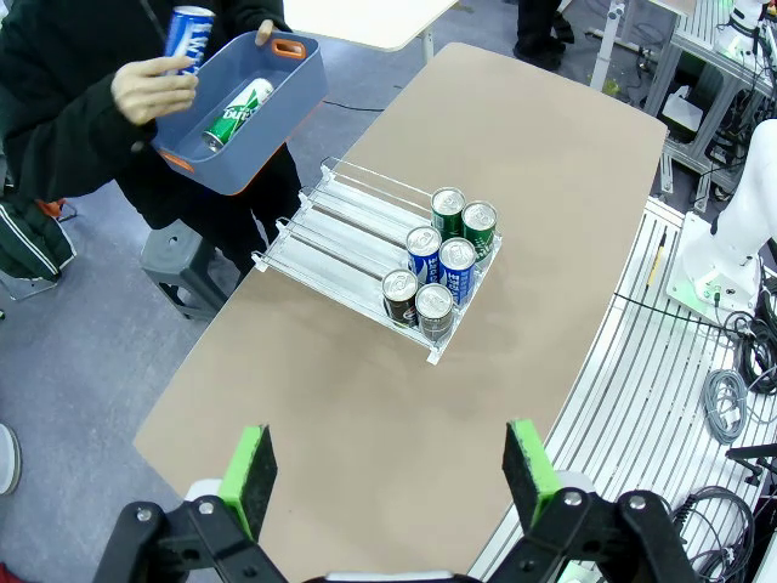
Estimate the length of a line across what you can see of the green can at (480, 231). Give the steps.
Actual span ≈ 4.5 cm
Opposite edges: (464, 231), (494, 231)
Span in the image = 494 - 464 = 30 px
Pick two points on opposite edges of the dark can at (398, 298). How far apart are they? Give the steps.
Actual span ≈ 4.2 cm
Opposite edges: (384, 298), (414, 298)
Span in the image = 414 - 384 = 30 px
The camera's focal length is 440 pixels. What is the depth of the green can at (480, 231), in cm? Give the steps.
Distance from the camera = focal length · actual span / span in the image = 440 · 4.5 / 30 = 66.0 cm
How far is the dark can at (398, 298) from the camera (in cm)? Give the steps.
Distance from the camera = focal length · actual span / span in the image = 440 · 4.2 / 30 = 61.6 cm
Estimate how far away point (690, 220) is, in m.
0.862
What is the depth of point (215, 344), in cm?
74.2
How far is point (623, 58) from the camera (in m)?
2.172
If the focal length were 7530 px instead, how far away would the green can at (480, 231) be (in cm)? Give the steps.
Distance from the camera = focal length · actual span / span in the image = 7530 · 4.5 / 30 = 1129.5 cm
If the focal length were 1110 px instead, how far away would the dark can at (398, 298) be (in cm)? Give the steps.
Distance from the camera = focal length · actual span / span in the image = 1110 · 4.2 / 30 = 155.4 cm
